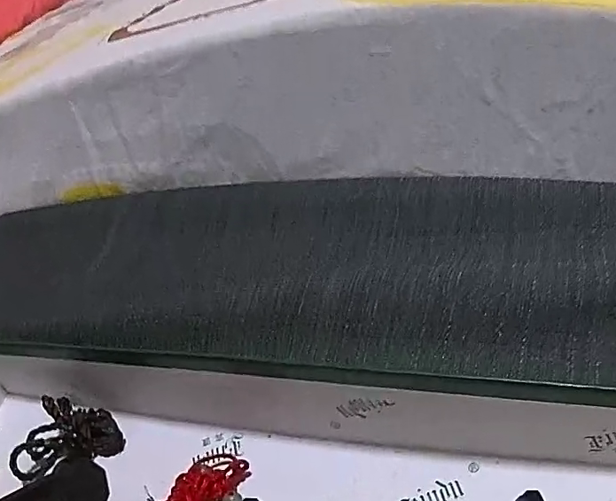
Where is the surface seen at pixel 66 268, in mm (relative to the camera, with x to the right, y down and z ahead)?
(-147, 4, 310)

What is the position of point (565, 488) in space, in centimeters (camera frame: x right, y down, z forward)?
(7.2, 6.4, 12.8)

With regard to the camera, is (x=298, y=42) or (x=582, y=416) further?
(x=298, y=42)

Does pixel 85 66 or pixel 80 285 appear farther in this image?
pixel 85 66

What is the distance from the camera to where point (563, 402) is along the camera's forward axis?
122mm

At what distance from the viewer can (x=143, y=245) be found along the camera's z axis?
30.6 cm

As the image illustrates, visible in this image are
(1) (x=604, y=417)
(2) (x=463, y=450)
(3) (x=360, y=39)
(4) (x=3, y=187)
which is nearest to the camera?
(1) (x=604, y=417)

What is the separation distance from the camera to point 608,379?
0.562ft

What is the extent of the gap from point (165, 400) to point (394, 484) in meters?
0.08

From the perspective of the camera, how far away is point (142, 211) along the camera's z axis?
33.6cm

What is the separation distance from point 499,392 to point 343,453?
0.175 feet

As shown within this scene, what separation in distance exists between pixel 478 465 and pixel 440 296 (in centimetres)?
8.6

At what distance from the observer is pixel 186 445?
0.17 meters

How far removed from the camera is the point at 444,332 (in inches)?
7.92

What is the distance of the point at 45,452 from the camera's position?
18.2 centimetres

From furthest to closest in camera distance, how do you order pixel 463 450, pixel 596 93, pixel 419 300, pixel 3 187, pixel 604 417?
pixel 3 187
pixel 596 93
pixel 419 300
pixel 463 450
pixel 604 417

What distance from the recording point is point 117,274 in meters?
0.29

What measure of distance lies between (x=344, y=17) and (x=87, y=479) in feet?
0.86

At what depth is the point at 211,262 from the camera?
0.907ft

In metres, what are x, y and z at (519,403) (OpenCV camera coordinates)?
(0.054, 0.038, 0.127)

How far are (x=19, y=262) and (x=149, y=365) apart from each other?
8.88 inches

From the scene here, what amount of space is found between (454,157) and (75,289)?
22.1 centimetres
